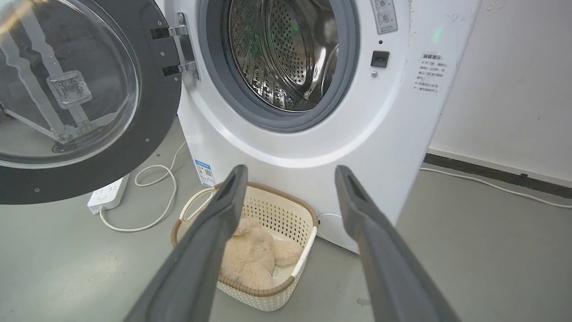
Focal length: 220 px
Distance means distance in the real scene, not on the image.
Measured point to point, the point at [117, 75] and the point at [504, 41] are ninety-seven centimetres apart.
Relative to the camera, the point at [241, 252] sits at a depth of forty-eight centimetres.
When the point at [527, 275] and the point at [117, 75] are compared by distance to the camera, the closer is the point at [117, 75].
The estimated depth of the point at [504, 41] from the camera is fifty-nine centimetres.
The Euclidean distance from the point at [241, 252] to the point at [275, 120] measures thirty centimetres.
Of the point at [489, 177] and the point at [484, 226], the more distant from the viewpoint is the point at [489, 177].
